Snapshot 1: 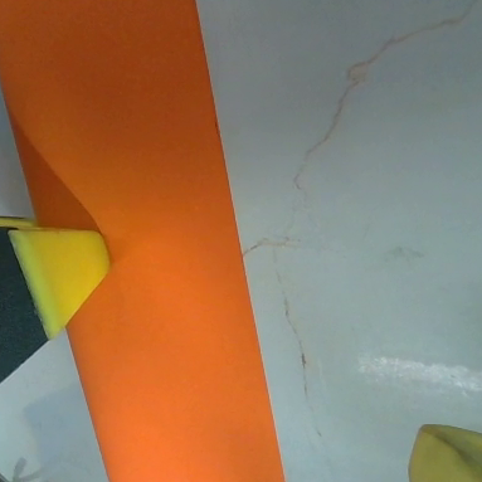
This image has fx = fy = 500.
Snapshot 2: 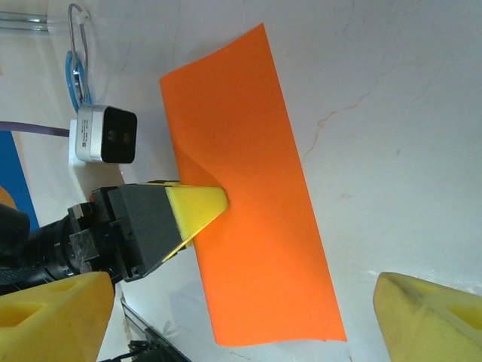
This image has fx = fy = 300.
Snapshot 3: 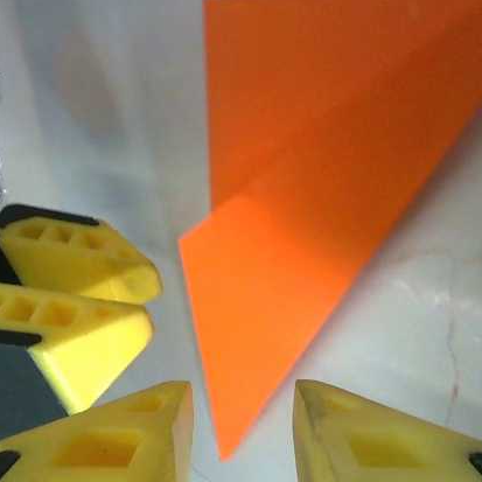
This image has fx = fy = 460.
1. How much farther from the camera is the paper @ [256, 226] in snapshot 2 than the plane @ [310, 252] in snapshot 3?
8 cm
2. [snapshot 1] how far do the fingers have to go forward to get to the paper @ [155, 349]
About 9 cm
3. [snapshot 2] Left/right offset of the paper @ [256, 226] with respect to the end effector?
1 cm right
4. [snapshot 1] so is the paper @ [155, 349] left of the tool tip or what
Yes
